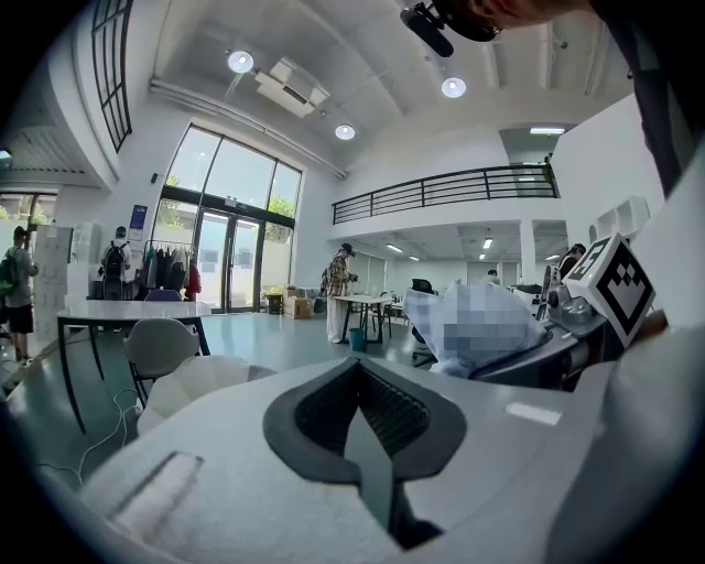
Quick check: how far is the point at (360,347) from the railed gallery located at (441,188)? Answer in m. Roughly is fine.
3.8 m
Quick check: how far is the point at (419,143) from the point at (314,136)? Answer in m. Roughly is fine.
3.2 m
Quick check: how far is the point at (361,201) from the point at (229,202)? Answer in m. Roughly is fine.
3.6 m
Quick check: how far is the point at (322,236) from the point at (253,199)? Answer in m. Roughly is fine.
2.3 m
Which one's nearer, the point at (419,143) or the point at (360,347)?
the point at (360,347)
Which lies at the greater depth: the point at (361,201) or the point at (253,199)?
the point at (361,201)
